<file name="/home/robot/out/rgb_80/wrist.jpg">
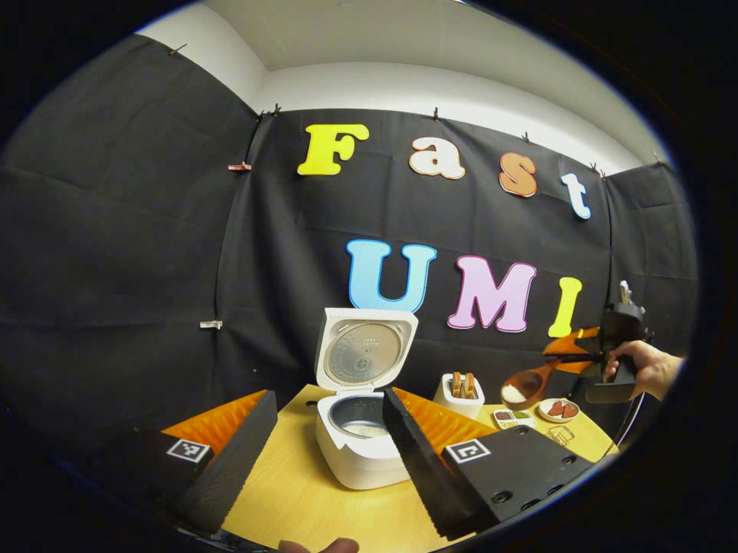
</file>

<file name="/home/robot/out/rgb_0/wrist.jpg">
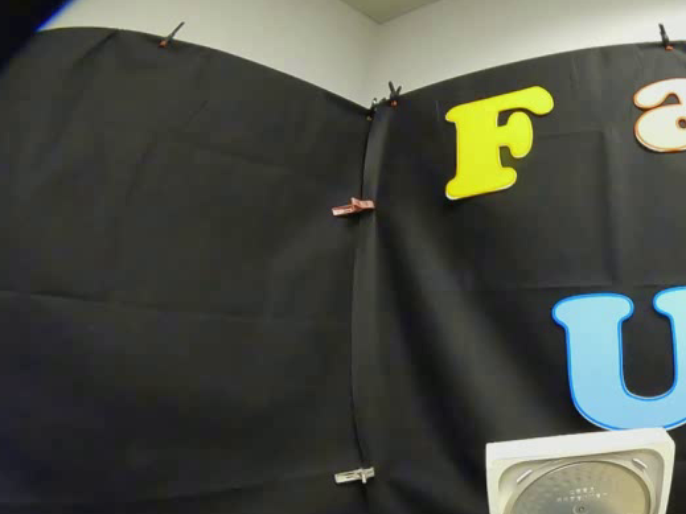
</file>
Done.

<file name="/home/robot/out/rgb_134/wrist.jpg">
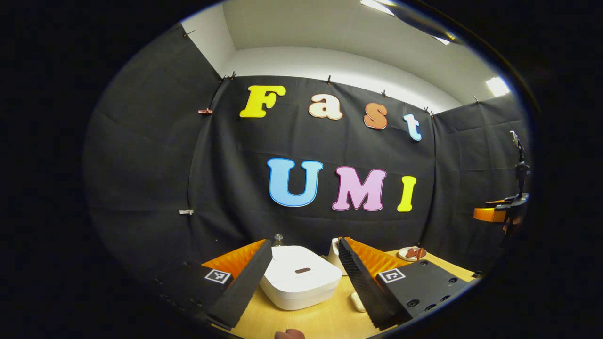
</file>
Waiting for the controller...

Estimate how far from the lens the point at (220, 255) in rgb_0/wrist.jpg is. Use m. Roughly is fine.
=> 0.88 metres
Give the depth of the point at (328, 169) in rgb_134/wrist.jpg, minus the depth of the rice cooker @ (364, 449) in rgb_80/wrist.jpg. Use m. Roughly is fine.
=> 0.59 metres
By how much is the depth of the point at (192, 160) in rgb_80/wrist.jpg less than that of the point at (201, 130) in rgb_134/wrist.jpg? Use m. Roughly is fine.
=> 0.22 metres
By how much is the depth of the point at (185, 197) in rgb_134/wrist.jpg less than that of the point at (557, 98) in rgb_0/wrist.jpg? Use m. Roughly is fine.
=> 0.18 metres
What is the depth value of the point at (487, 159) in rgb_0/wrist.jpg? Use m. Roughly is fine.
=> 0.96 metres
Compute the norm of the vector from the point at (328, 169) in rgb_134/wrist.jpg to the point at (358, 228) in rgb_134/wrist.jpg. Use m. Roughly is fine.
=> 0.48 metres
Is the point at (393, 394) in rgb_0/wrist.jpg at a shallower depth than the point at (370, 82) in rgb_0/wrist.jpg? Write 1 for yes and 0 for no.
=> 1
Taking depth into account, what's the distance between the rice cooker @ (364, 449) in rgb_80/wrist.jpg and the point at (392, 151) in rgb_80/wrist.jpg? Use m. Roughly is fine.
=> 1.10 metres
